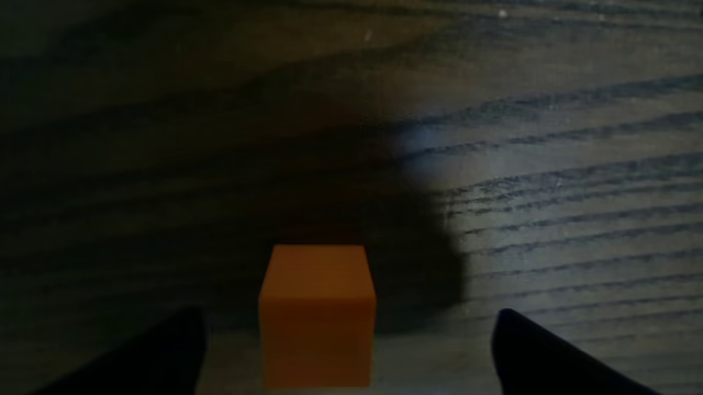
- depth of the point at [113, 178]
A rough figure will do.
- approximately 9 cm
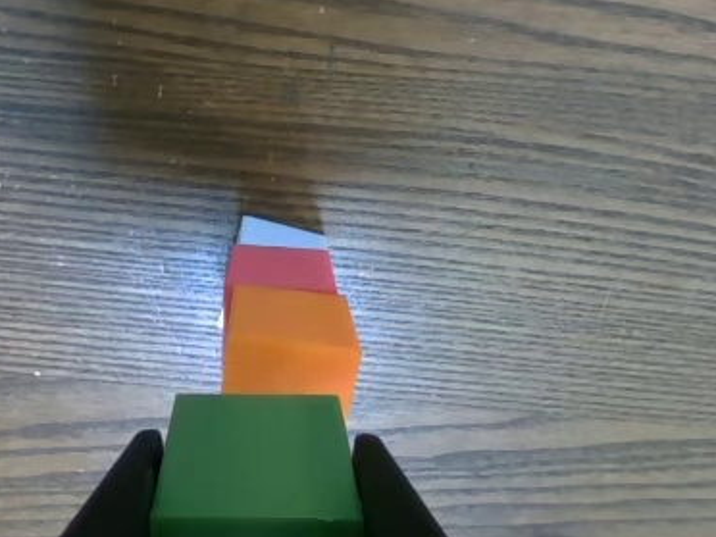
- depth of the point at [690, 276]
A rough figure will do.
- approximately 21 cm
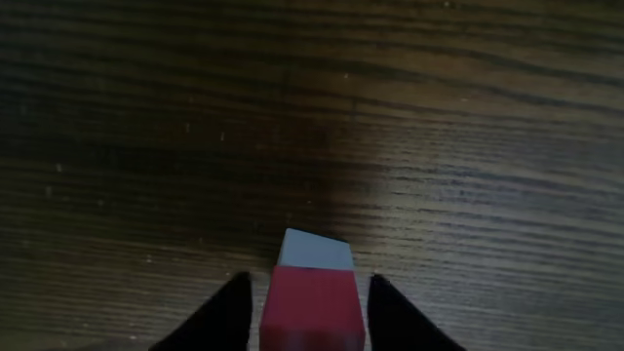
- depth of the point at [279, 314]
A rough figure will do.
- approximately 8 cm
